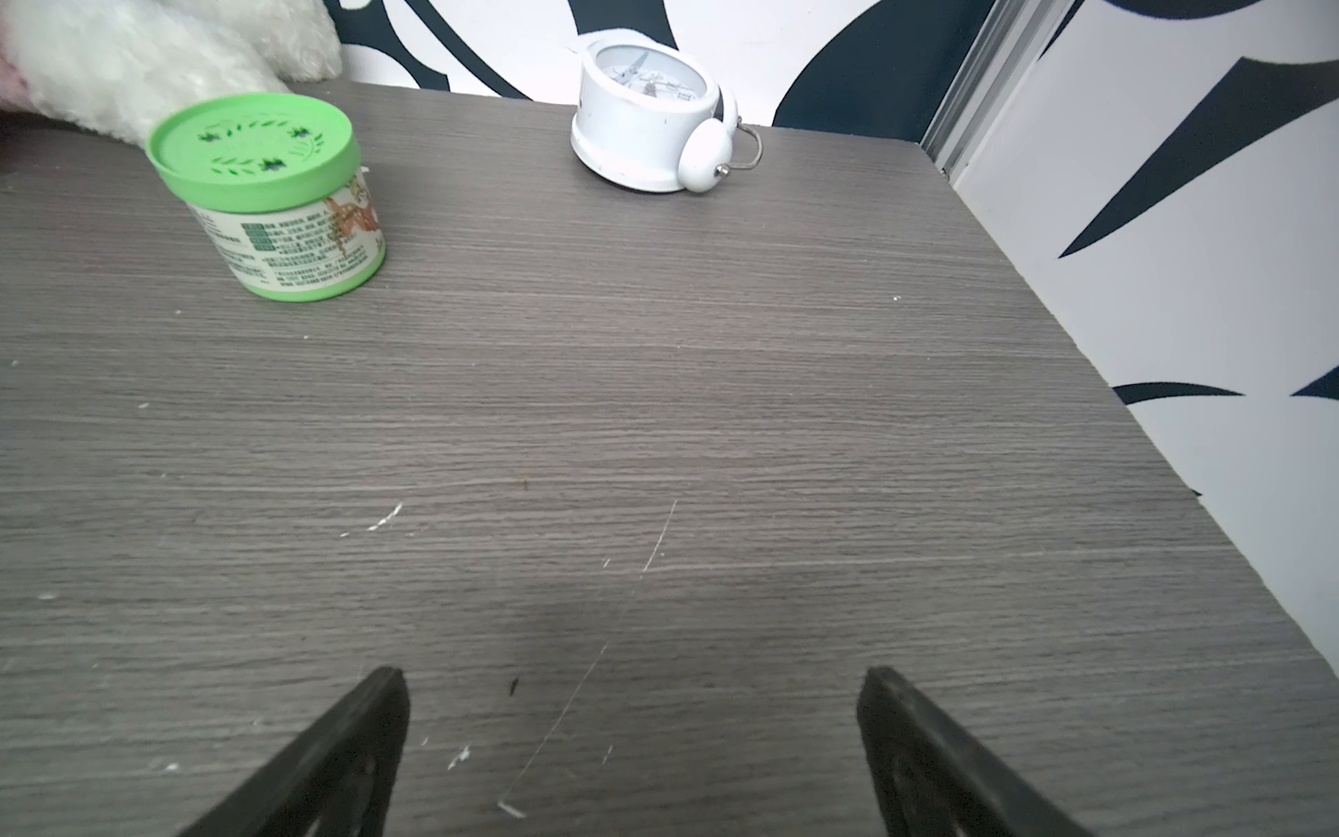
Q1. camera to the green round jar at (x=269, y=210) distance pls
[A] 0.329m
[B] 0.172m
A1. [B]

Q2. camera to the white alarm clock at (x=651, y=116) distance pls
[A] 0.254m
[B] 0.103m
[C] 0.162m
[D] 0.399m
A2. [A]

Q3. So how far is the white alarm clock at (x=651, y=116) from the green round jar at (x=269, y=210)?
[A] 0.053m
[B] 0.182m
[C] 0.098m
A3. [B]

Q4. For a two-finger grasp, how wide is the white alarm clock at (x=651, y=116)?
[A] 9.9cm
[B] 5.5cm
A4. [A]

